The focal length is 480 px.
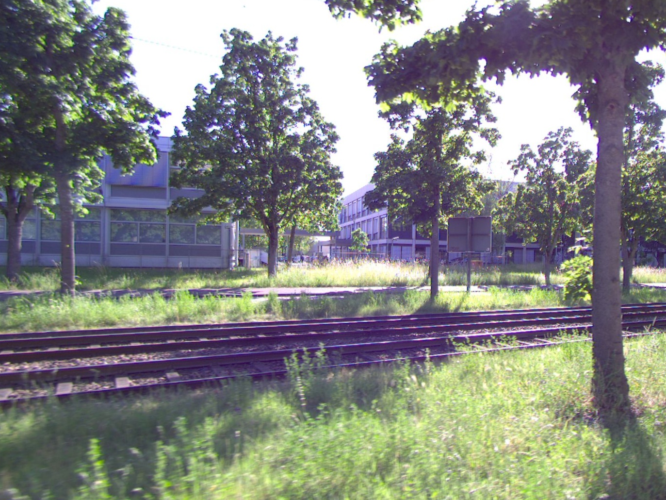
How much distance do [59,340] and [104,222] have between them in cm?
2898

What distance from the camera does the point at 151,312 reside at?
12.2 meters

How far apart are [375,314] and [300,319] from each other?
232 centimetres

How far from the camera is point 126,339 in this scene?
10172 mm

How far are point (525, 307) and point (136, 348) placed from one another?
12.7 m

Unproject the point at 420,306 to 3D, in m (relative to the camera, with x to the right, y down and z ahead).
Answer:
(2.82, 1.74, 15.12)

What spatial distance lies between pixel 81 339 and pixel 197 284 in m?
15.3

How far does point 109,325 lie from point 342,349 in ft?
17.6

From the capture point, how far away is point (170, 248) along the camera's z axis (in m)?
37.3

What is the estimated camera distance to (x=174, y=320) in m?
11.6

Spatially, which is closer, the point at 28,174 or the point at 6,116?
the point at 6,116

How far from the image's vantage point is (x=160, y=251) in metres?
37.1

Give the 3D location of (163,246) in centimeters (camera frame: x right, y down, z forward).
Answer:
(-1238, -22, 3687)

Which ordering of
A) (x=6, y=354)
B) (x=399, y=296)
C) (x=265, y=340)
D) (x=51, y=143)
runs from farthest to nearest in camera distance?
(x=399, y=296) > (x=51, y=143) > (x=265, y=340) > (x=6, y=354)

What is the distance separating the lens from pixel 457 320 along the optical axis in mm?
12151

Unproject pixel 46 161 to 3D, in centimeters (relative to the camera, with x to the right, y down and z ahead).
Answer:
(-682, -203, 1238)

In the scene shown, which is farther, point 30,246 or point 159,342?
point 30,246

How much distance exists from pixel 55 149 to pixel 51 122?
637 mm

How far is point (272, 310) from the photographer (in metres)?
13.4

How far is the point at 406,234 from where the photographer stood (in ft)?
219

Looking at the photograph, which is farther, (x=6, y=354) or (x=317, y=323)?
(x=317, y=323)

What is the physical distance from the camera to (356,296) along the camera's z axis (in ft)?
52.4

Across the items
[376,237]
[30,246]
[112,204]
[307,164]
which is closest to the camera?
[307,164]
